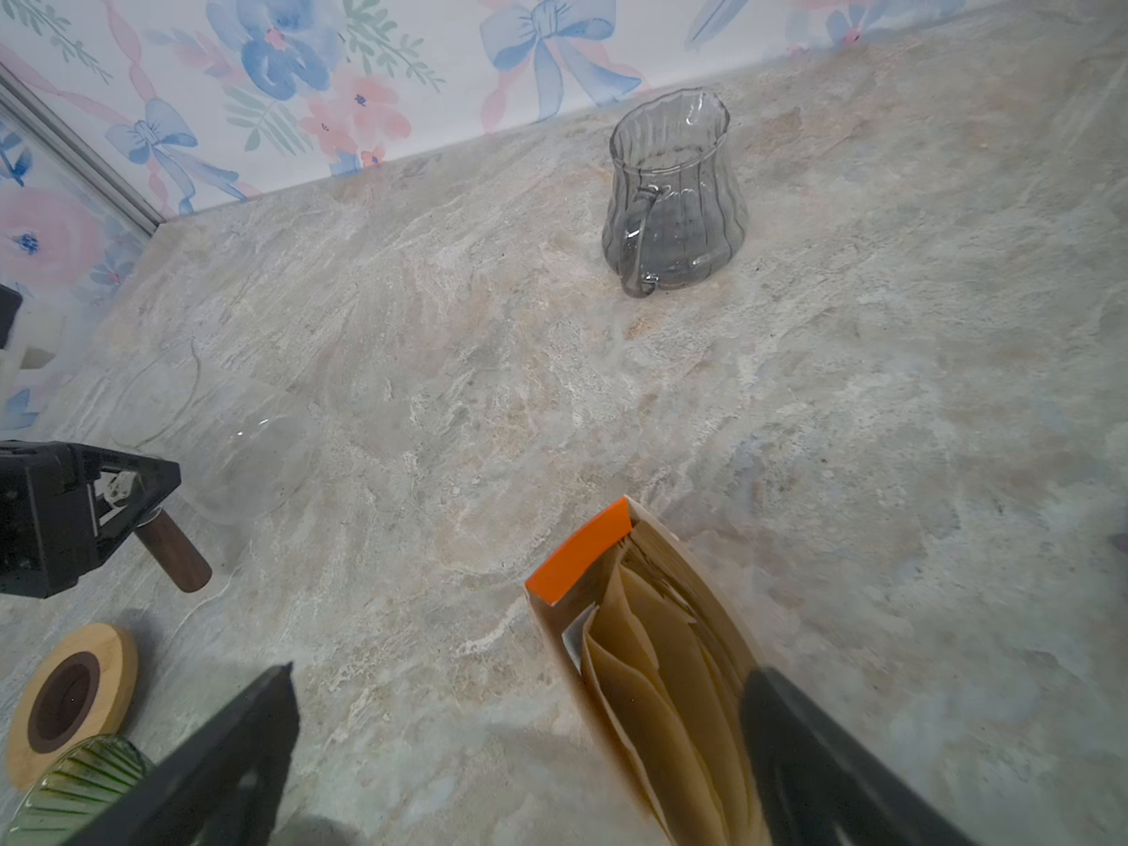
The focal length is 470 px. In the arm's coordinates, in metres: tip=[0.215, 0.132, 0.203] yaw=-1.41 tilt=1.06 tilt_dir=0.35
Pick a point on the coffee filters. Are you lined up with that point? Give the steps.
Coffee filters: at (656, 681)
Going straight down, the gripper lands at: (591, 712)
Error right in the picture: about 0.022 m
Error up in the picture: about 0.009 m
Picture right, in the arm's axes = (cos(yaw), sin(yaw)) = (cos(-1.41), sin(-1.41)) = (0.160, -0.987)
Picture up, in the arm's axes = (-sin(yaw), cos(yaw)) = (0.987, 0.160)
Move = error right * picture right + error up * picture up = 0.022 * (0.160, -0.987) + 0.009 * (0.987, 0.160) = (0.012, -0.020) m
Target = tip + move = (0.215, 0.132) + (0.012, -0.020) = (0.227, 0.112) m
Distance to move = sqrt(0.012^2 + (-0.020)^2) = 0.023 m
Lined up (within 0.02 m)? 0.023 >= 0.02, so no
